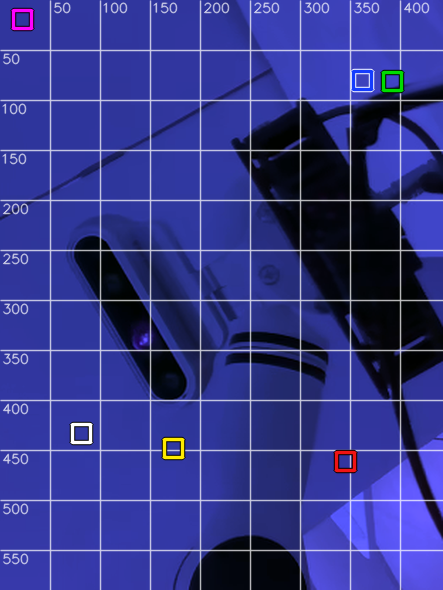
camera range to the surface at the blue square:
673 mm
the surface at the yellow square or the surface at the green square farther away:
the surface at the yellow square
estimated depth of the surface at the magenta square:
717 mm
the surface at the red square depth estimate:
790 mm
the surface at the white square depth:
717 mm
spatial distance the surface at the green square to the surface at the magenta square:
313 mm
